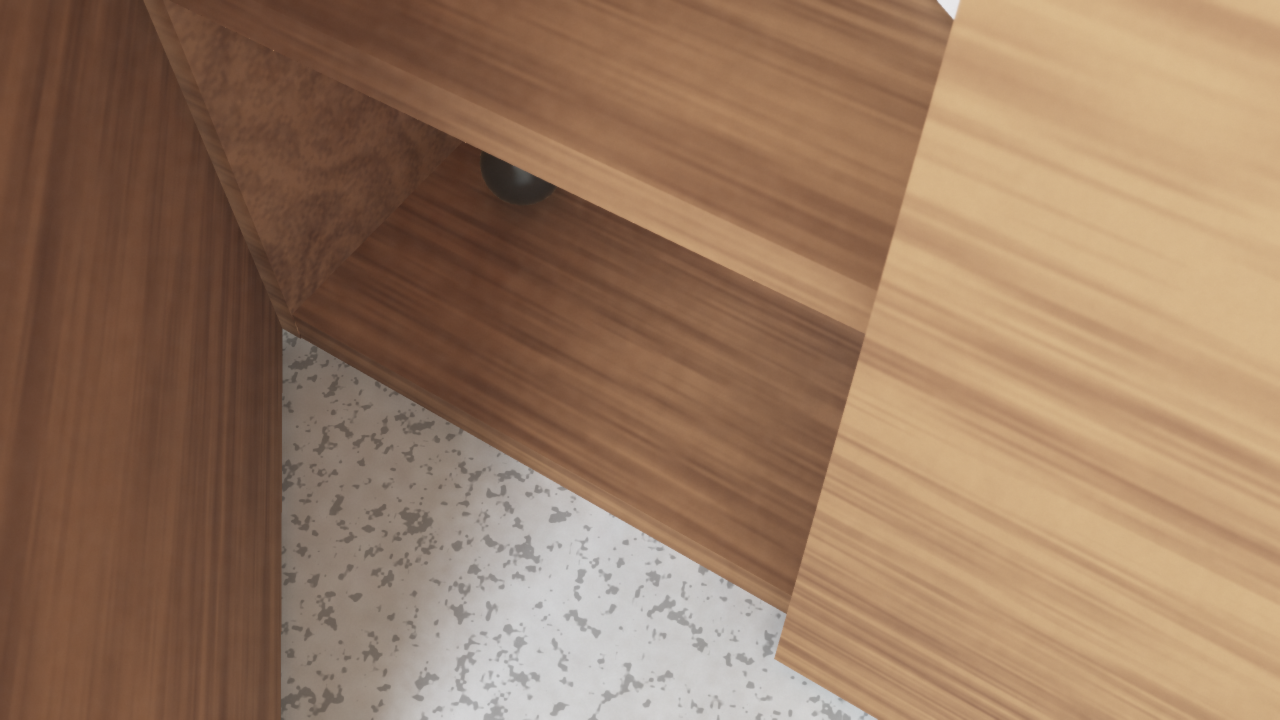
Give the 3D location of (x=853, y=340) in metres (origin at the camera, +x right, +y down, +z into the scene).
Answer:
(0.070, -0.006, 0.382)

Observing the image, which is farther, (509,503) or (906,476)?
(509,503)

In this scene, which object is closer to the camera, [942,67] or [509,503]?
[942,67]

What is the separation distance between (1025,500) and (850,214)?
6.2cm

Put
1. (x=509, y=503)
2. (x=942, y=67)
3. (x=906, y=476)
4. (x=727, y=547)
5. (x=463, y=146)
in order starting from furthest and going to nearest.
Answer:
1. (x=463, y=146)
2. (x=509, y=503)
3. (x=727, y=547)
4. (x=906, y=476)
5. (x=942, y=67)

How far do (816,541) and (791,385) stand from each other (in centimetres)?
11.1

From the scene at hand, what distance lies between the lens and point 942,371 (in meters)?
0.197

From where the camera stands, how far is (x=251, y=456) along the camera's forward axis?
33.0 cm

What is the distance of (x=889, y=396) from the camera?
21.1 centimetres

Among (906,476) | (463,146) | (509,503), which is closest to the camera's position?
(906,476)

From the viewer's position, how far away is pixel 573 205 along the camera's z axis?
415 mm

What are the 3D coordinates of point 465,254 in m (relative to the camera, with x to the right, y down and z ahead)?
(-0.060, -0.036, 0.402)

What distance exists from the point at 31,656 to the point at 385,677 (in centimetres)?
16.3

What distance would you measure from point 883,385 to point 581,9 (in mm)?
111

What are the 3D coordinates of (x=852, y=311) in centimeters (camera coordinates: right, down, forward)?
(4.1, -0.9, 22.4)

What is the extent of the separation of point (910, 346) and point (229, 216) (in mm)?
224

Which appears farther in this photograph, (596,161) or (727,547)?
(727,547)

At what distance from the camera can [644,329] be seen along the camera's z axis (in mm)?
384

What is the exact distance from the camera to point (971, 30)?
145 mm

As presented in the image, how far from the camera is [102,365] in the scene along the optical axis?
223 mm

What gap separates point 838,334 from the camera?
1.258ft

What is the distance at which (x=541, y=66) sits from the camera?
0.816 ft

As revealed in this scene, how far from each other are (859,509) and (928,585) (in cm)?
2.5
